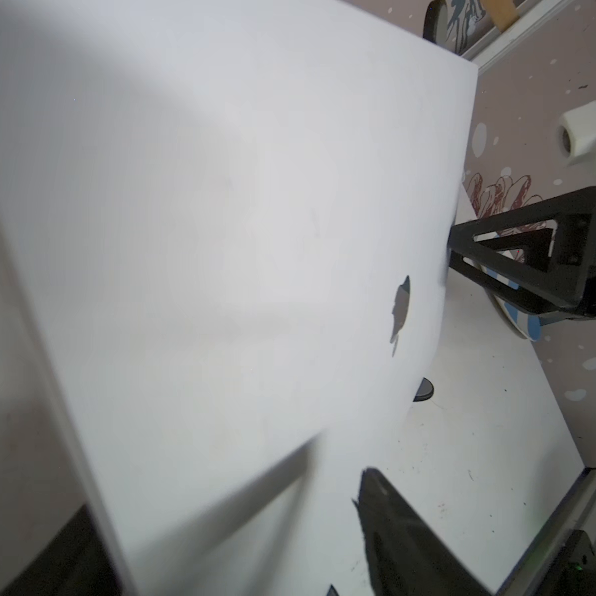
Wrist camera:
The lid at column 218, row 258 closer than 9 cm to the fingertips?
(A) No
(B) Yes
(B)

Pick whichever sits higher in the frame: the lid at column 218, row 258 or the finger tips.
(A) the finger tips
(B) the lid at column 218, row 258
(B)

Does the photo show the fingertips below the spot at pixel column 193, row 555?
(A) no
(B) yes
(A)

